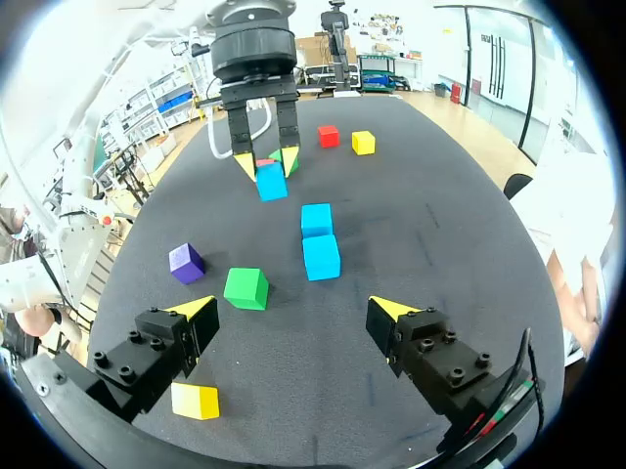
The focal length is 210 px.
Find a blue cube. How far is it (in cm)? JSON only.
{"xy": [323, 261], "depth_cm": 17.2}
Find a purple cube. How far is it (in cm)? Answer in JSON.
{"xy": [186, 261], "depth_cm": 19.1}
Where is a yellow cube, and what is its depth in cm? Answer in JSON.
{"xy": [364, 142], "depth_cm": 30.2}
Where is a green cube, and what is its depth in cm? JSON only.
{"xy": [246, 288], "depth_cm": 16.4}
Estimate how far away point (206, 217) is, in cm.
27.7
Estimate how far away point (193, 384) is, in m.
0.13
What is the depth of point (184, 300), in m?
0.20
